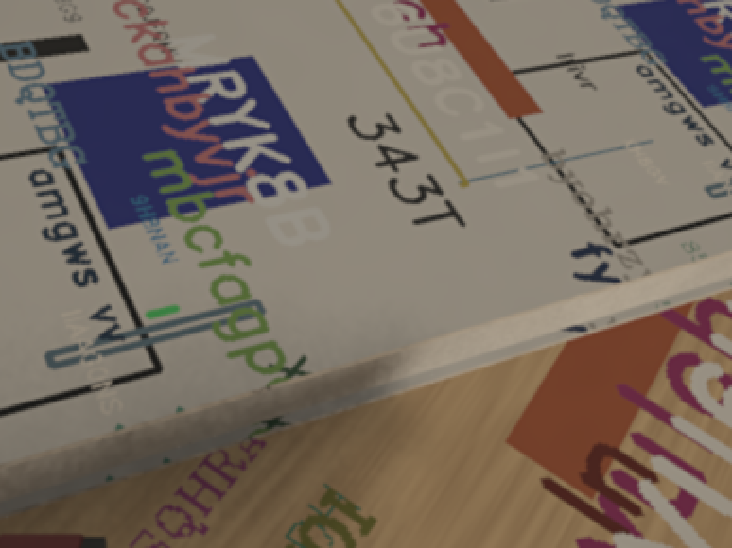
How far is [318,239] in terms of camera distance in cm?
14.3

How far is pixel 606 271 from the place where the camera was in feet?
0.50

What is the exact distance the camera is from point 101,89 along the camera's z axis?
0.15m

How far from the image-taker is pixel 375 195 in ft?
0.50

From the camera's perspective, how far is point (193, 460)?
13.2 cm

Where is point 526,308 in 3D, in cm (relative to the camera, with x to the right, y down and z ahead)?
(2.1, 0.5, 14.5)

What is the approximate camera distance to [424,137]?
0.530ft

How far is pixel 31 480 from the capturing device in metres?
0.12

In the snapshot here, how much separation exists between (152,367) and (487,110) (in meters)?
0.07

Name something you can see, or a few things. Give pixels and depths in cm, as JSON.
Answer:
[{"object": "book", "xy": [233, 188], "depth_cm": 14.5}]

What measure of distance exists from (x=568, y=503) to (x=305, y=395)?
1.45 inches

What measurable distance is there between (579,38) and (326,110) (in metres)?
0.05

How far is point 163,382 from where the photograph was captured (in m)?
0.12

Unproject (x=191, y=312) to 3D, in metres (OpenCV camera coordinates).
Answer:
(-0.021, 0.005, 0.131)
